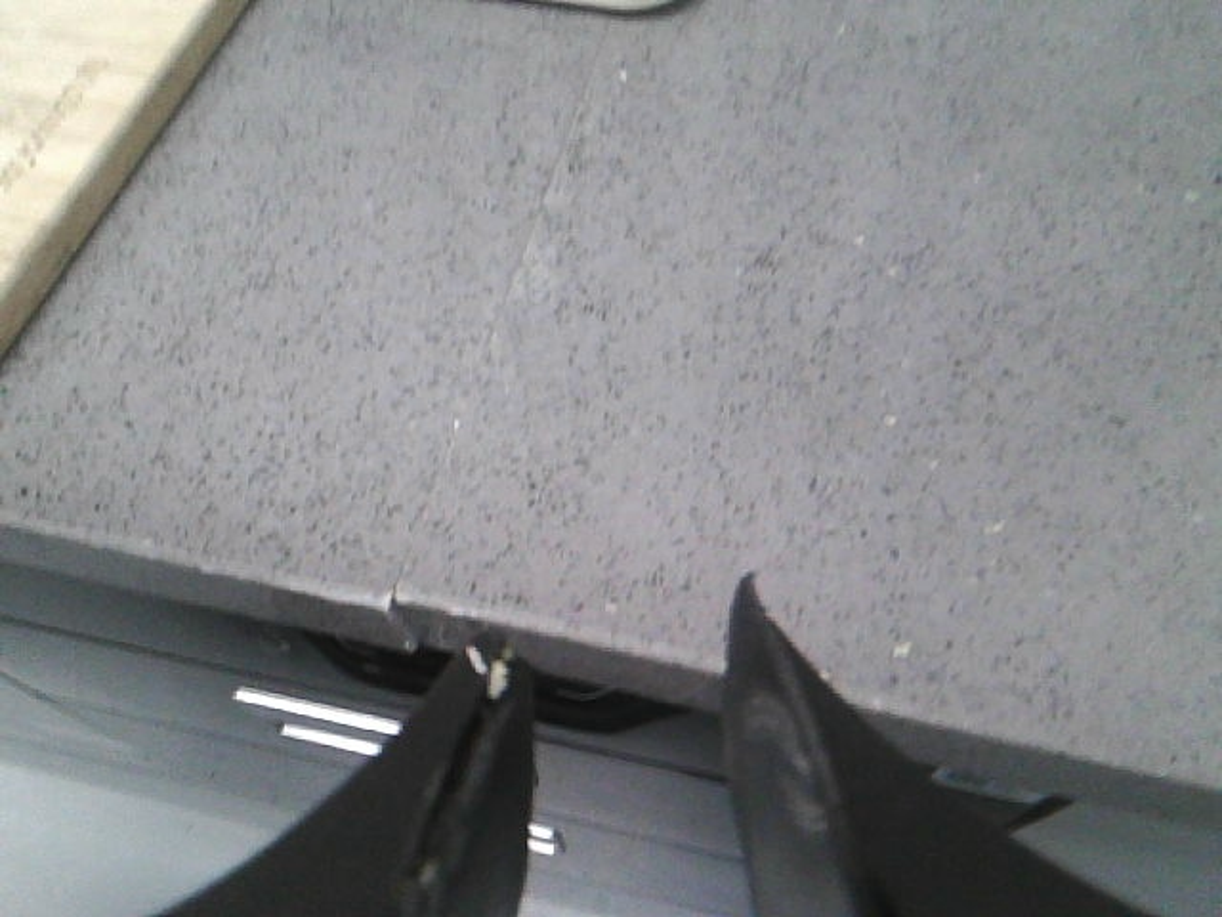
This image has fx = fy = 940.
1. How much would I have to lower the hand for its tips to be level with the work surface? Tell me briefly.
The drop is 13.3 cm.
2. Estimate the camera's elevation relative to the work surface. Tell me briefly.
It's 24.9 cm up.
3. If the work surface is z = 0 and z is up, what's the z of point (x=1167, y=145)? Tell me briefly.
It's 0.0 cm up.
